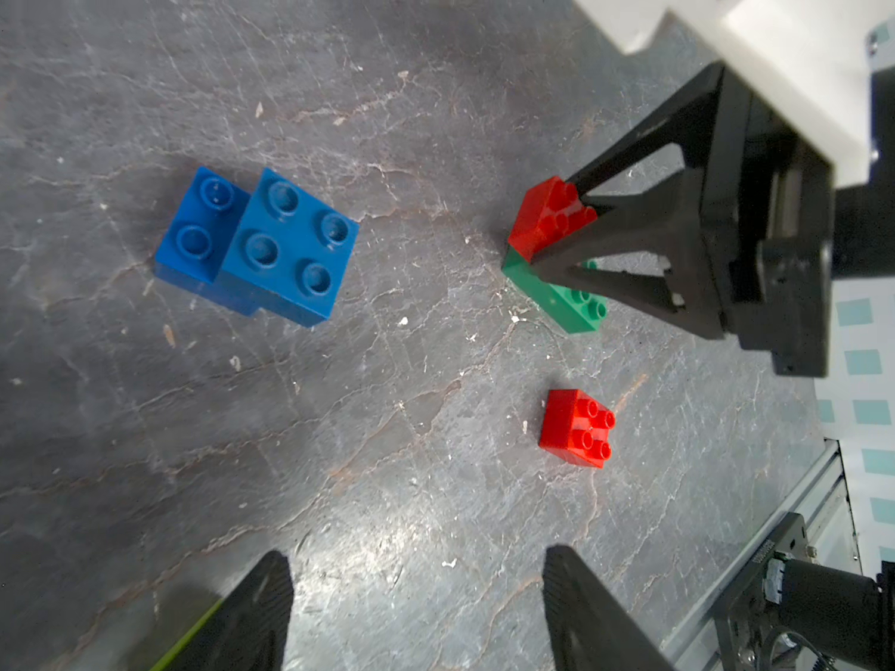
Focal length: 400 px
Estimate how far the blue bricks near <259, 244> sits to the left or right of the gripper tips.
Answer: 4.2 cm left
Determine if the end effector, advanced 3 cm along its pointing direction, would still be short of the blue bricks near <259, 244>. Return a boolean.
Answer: true
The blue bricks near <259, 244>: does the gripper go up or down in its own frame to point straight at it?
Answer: up
